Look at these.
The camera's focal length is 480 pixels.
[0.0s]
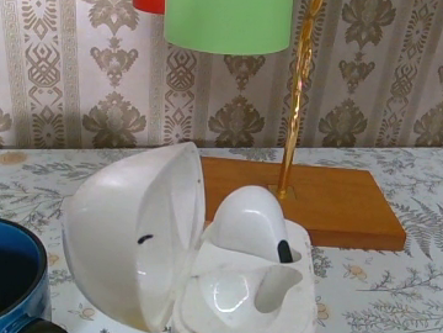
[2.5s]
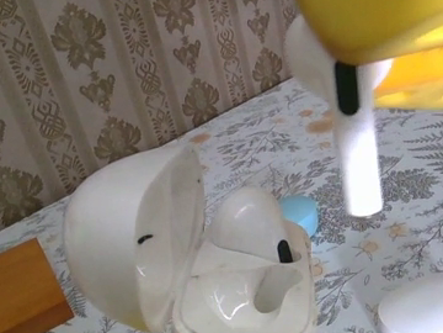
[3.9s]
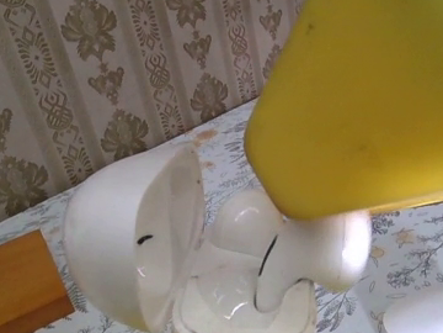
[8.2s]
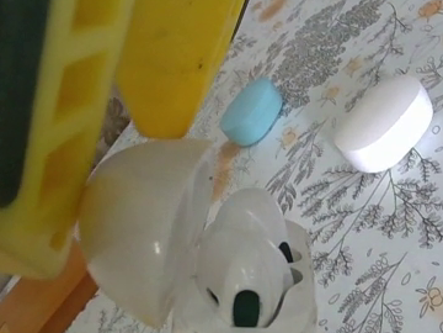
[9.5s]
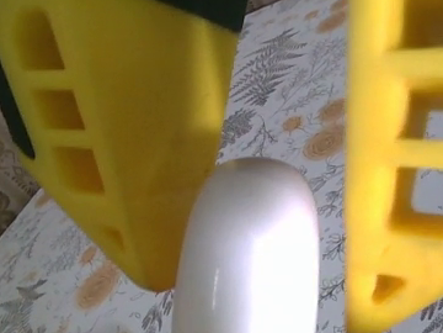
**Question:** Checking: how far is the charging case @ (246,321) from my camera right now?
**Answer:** 5.8cm

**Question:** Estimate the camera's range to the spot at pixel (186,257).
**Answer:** 6.6cm

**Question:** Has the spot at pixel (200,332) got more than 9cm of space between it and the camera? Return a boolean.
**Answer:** False

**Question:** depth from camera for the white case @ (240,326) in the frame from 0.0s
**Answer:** 6.2cm

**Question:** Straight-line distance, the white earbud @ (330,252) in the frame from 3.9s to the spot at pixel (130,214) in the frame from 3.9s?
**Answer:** 2.7cm

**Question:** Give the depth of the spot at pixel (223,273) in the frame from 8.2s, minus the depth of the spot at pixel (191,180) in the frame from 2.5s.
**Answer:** -2.4cm

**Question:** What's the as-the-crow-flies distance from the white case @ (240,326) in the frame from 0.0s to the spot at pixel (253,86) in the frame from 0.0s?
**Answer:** 51.6cm

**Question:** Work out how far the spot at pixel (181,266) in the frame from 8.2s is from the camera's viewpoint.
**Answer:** 7.2cm

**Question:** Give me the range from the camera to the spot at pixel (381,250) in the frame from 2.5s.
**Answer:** 35.1cm

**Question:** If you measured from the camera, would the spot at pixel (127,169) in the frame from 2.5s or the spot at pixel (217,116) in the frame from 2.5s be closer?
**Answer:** The spot at pixel (127,169) in the frame from 2.5s

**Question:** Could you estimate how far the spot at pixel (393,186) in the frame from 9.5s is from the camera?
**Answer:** 6.2cm

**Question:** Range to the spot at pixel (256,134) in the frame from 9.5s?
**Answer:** 43.9cm

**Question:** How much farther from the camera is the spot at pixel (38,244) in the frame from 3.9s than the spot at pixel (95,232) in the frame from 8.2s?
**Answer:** 36.0cm

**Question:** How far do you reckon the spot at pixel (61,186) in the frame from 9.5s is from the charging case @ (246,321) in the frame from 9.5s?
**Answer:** 5.0cm

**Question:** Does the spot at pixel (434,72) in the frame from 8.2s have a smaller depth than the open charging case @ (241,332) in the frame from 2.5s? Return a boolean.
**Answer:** False

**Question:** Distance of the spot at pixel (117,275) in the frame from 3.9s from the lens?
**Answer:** 6.1cm

